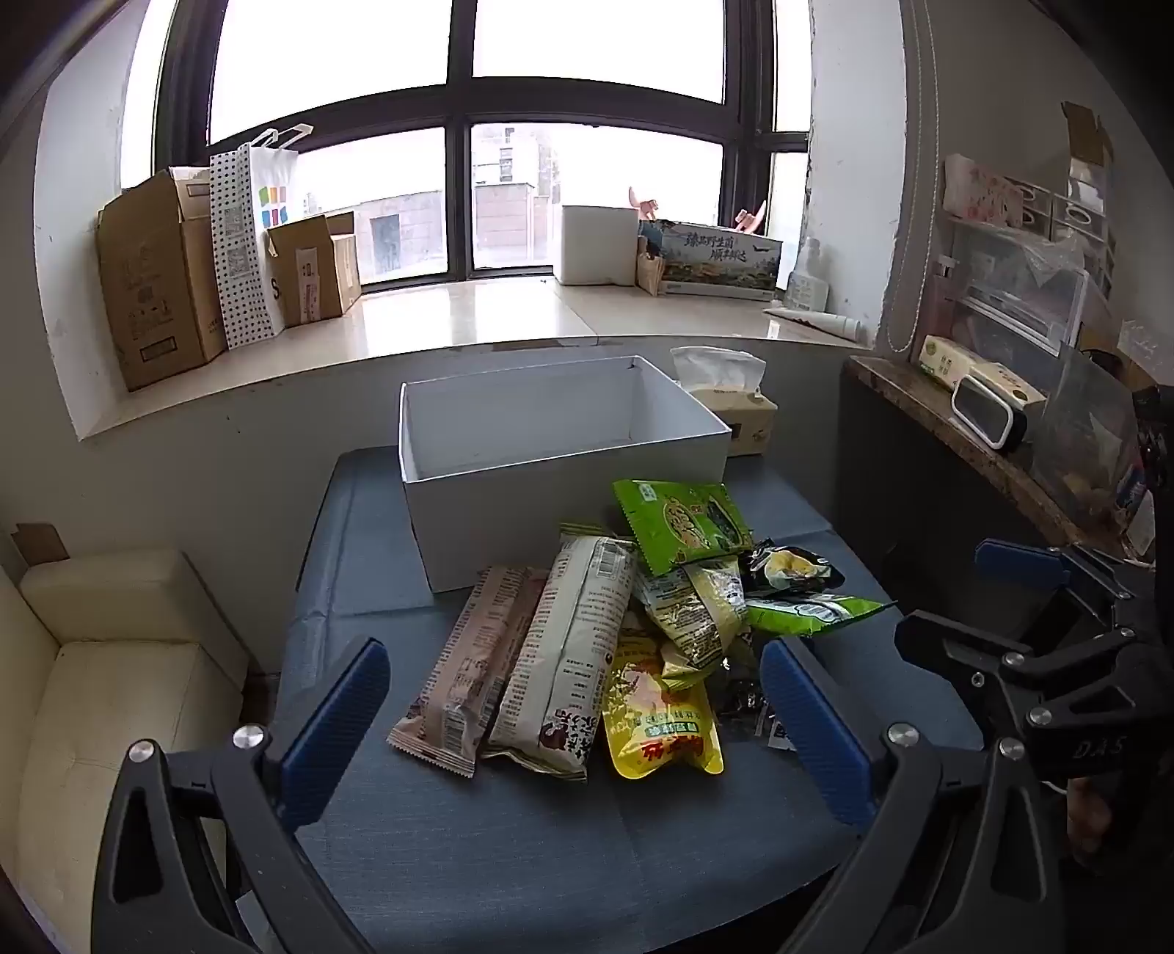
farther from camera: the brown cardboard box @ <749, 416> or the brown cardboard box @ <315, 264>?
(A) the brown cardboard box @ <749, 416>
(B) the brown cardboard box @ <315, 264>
B
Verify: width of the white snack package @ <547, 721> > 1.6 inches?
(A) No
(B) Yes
B
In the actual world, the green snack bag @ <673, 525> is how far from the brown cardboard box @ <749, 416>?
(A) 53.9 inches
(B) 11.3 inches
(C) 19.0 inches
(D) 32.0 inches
B
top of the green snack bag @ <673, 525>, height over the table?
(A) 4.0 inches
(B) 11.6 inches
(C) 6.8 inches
A
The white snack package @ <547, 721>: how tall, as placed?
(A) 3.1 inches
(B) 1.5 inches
A
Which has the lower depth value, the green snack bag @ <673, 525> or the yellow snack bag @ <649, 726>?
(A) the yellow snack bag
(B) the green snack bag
A
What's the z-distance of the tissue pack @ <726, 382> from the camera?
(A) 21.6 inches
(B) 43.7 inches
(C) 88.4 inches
A
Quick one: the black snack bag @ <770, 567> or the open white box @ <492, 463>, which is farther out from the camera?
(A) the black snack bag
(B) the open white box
B
